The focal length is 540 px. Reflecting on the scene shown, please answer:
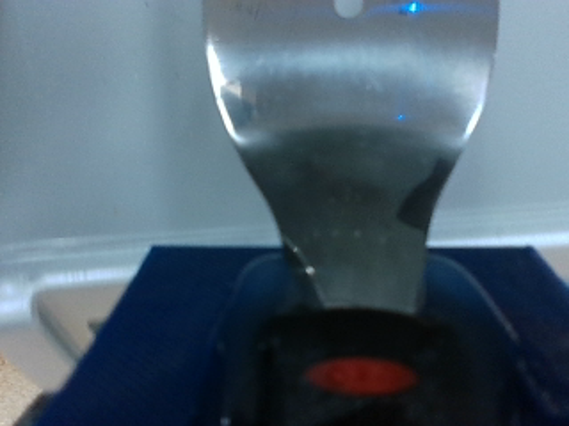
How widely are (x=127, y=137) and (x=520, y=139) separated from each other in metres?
0.120

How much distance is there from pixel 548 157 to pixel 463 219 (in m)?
0.035

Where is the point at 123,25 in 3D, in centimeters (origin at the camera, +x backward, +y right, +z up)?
(-17.8, -5.5, 6.1)

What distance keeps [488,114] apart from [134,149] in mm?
110

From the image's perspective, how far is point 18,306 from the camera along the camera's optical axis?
15.1 cm

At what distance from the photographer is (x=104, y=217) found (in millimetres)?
156

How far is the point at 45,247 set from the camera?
0.153 m

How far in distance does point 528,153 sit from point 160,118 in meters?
0.113

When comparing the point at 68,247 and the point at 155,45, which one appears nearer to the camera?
the point at 68,247

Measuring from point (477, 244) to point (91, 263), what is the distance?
0.110m

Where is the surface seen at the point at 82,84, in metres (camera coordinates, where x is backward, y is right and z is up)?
(-0.170, -0.066, 0.040)

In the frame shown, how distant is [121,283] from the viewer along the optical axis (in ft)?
0.503

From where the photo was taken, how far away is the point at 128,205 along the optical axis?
15.8 centimetres

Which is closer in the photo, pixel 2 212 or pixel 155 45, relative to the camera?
pixel 2 212

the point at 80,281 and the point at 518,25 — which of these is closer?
the point at 80,281

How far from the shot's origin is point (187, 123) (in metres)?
0.167

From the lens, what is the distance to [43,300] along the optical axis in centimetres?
15.4

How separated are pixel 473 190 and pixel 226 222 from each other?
0.243ft

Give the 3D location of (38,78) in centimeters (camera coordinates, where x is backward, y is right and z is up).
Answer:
(-17.1, -8.0, 4.2)

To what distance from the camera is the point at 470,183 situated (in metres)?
0.164

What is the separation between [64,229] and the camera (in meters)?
0.155
